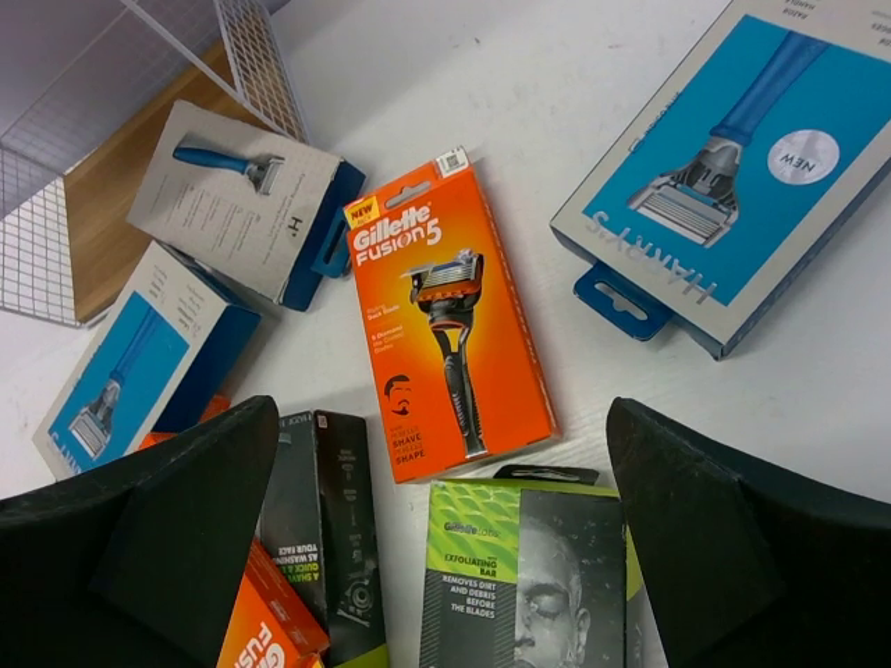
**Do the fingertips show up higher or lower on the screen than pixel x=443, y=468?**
Higher

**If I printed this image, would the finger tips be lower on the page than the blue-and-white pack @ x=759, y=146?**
Yes

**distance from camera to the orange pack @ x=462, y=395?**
12.4 in

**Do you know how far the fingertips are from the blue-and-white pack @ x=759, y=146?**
8.8 in

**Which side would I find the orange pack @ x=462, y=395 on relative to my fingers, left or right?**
Right

